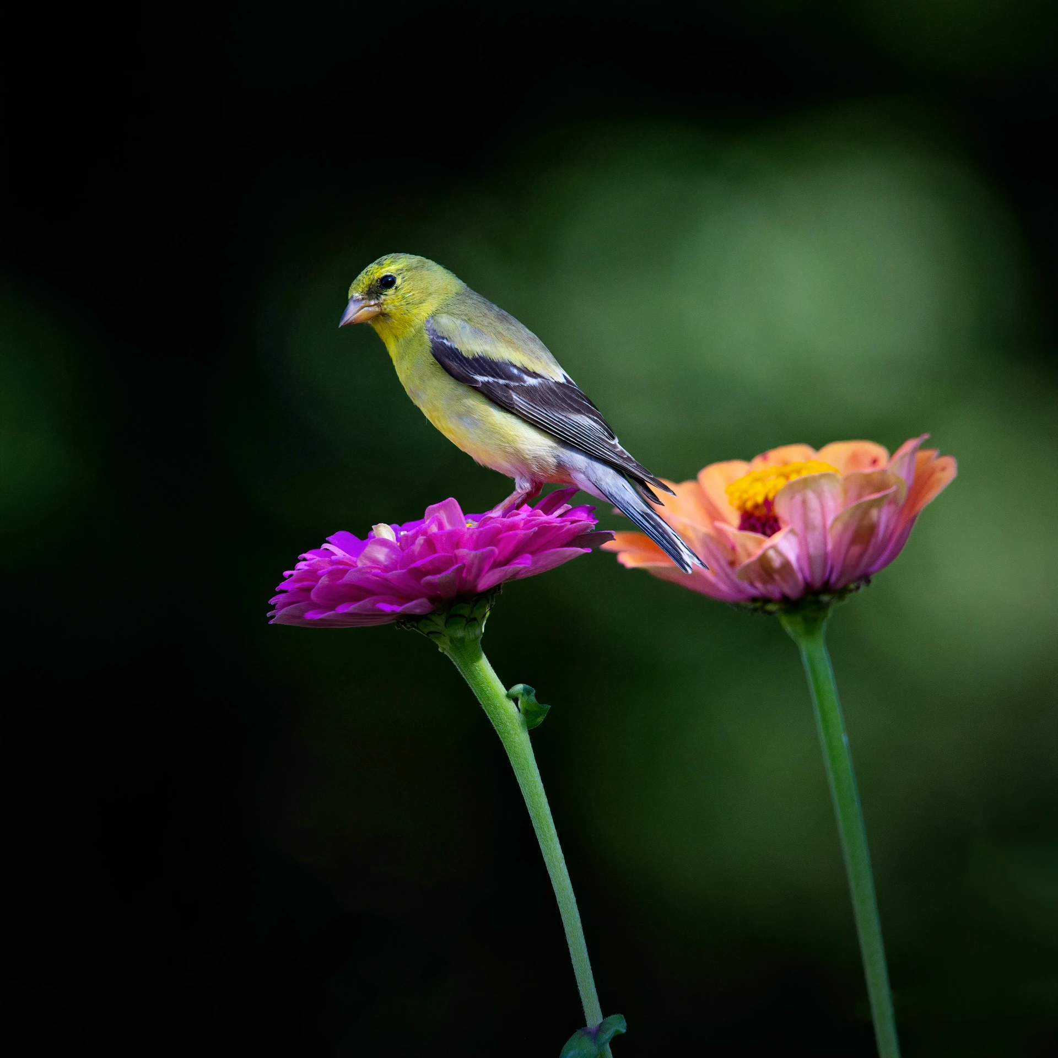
<question>Set the gripper width for the bird at pixel (501, 394): how wide is it? Measure in centimeters.</question>
<answer>3.9 centimeters.</answer>
<question>From this vantage point, how far off is the bird at pixel (501, 394)? Measure in centimeters.</question>
<answer>49.7 centimeters.</answer>
<question>What is the true length of the pink zinnia flower at pixel (793, 519), not its size in pixels? Measure in centimeters.</question>
<answer>7.5 centimeters.</answer>
<question>Find the distance between the pink zinnia flower at pixel (793, 519) and the camera. Measure in centimeters.</question>
<answer>37.5 centimeters.</answer>
<question>How long is the bird at pixel (501, 394) in actual size? Measure in centimeters.</question>
<answer>13.1 centimeters.</answer>
